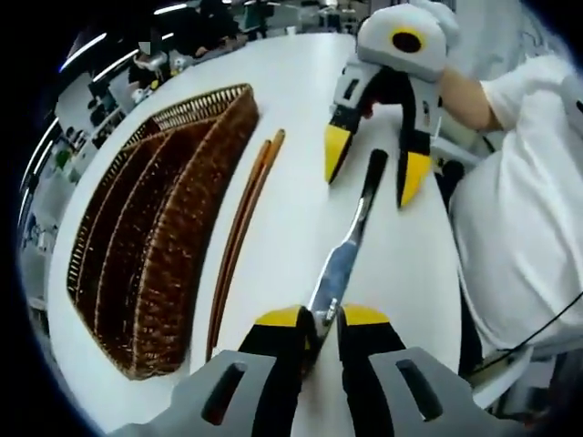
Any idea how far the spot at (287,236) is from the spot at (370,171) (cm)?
10.0 cm
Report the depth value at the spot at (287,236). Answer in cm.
15.0 cm
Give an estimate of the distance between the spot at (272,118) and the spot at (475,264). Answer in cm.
33.3 cm
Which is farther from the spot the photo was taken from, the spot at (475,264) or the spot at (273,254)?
the spot at (475,264)
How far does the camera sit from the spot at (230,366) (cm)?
5.1 cm
